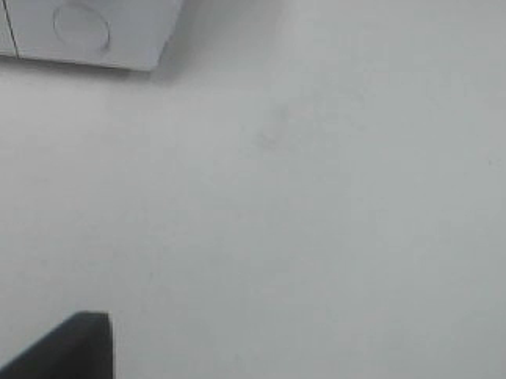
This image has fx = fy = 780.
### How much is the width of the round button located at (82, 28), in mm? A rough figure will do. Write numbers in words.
Thirty-five millimetres

